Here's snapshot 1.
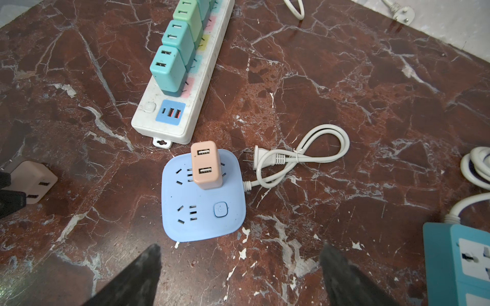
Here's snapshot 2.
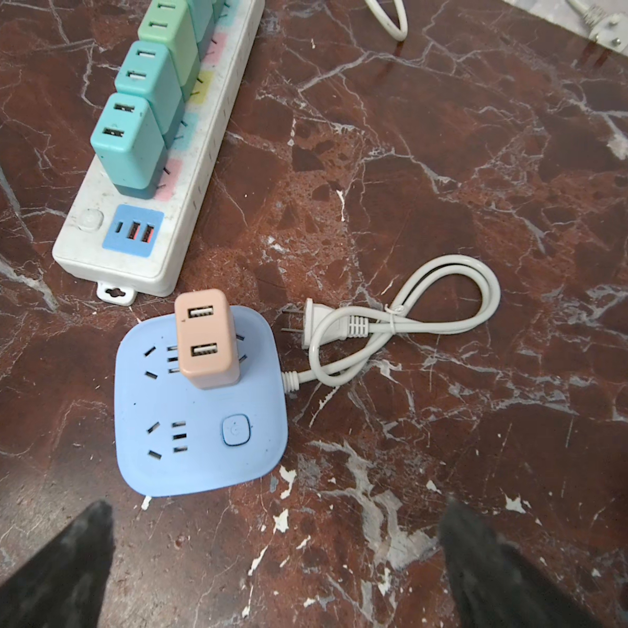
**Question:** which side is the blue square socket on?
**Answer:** Left.

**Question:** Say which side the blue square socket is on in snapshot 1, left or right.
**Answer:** Left.

